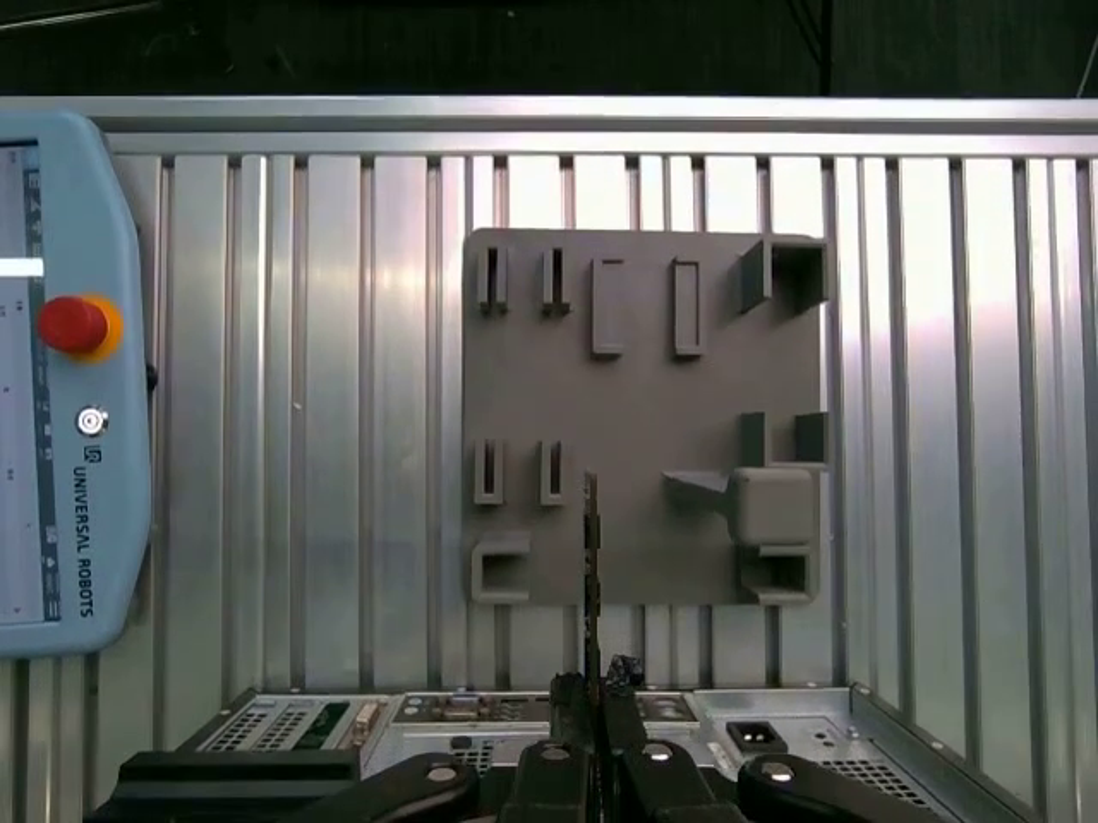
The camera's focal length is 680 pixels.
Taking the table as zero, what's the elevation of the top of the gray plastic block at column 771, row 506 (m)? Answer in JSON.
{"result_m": 0.143}
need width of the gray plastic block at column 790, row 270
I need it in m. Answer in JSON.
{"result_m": 0.047}
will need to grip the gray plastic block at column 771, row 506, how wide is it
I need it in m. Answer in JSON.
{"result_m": 0.030}
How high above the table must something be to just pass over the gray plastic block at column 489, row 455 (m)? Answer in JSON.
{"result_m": 0.028}
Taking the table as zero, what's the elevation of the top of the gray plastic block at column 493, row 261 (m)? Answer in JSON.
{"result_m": 0.029}
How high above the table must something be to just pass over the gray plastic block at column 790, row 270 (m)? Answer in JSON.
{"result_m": 0.044}
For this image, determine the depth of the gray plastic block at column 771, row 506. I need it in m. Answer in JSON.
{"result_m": 0.255}
